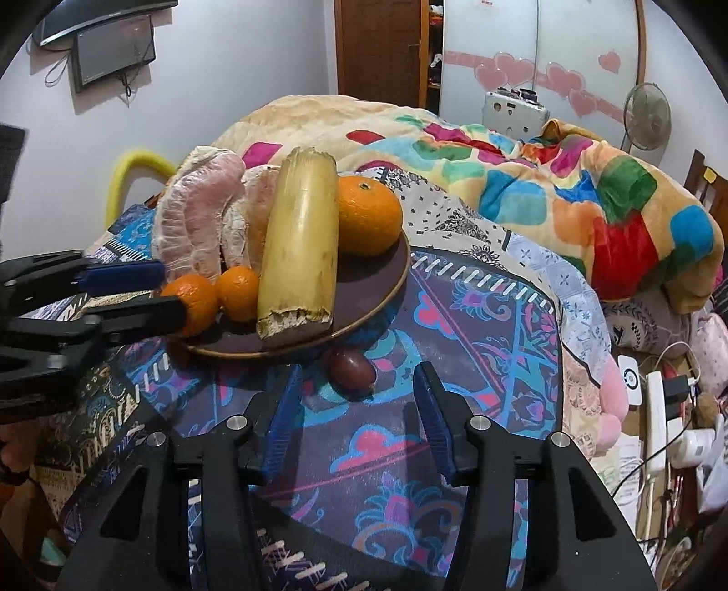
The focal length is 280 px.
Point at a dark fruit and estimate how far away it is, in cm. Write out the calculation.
Pixel: (350, 370)
Opposite edges: (326, 369), (375, 369)
Size in pixels = 375 - 326 = 49 px
True size ~ 2.4 cm
Depth = focal length * true size / size in pixels = 280 * 2.4 / 49 = 13.7 cm
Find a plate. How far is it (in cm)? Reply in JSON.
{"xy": [367, 284], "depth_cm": 17.9}
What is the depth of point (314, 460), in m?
0.12
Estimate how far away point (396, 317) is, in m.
0.17
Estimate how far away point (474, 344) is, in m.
0.15
